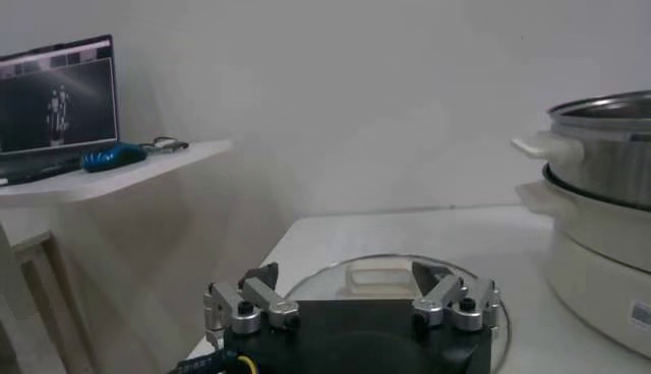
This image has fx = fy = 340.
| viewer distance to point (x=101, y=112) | 72 centimetres |
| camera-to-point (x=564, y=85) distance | 61 centimetres |
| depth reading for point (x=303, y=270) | 55 centimetres |
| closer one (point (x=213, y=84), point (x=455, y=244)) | Point (x=455, y=244) |
